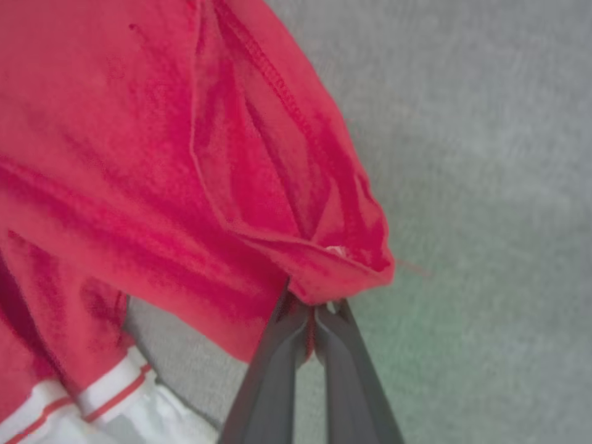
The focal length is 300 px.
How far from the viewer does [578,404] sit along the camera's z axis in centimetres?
12.2

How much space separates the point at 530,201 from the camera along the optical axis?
0.117m

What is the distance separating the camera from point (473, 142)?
0.388 ft

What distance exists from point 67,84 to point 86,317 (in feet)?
0.319

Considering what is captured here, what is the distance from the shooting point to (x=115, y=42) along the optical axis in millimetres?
125

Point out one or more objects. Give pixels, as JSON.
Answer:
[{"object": "hem", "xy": [340, 259]}]

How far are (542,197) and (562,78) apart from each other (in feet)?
0.155

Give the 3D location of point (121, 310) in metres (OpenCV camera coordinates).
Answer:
(-0.080, 0.041, 0.142)

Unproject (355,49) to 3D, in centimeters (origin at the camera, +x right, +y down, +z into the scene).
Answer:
(2.4, -6.9, 12.1)

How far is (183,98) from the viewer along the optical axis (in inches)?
4.83

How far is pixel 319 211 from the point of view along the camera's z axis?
0.115m

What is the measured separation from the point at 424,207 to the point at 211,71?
99 millimetres

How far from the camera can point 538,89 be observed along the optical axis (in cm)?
11.4

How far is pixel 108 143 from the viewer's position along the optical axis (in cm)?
12.4
